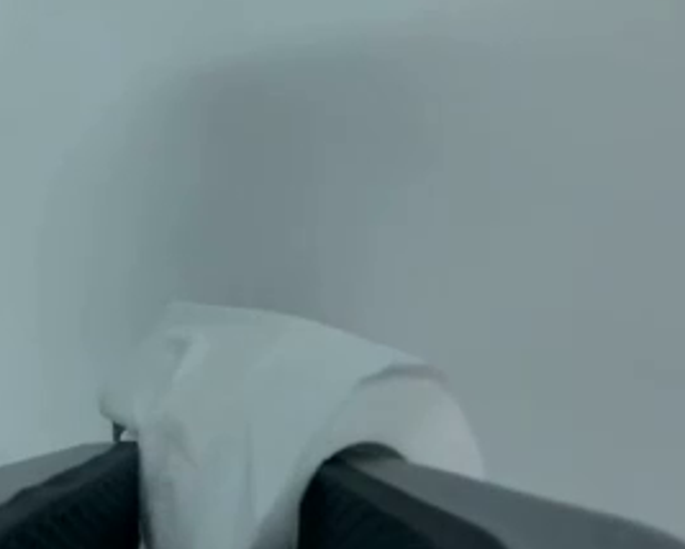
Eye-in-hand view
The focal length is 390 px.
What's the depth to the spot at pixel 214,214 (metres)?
0.303
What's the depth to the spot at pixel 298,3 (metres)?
0.276
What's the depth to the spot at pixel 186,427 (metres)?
0.093
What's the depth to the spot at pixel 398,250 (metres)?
0.274
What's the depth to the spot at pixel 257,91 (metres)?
0.289
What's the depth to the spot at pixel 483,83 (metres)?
0.259
